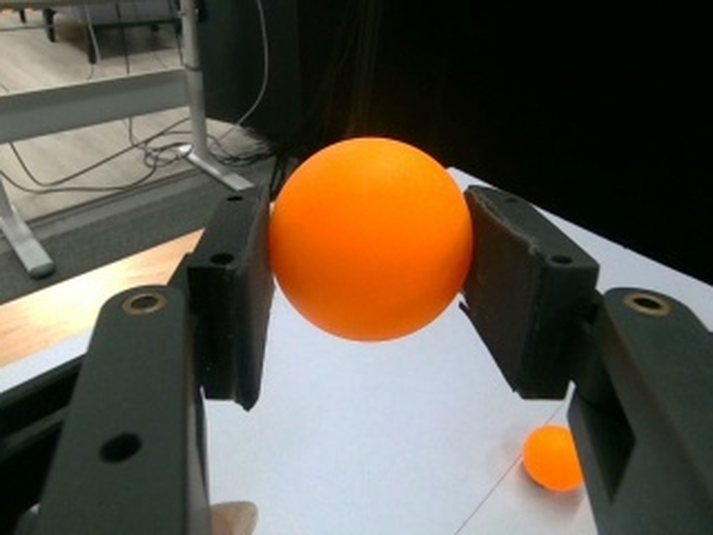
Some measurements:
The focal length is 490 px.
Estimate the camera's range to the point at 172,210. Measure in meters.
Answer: About 1.795m from the camera.
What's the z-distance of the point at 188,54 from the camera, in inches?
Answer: Maybe 72.0in.
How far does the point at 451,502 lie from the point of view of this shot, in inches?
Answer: 12.1in, roughly.
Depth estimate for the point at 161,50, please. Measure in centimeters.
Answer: Roughly 317.2cm from the viewpoint.
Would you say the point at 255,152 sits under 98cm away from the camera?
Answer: No
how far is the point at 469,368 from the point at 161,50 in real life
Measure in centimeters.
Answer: 346.5cm or so.
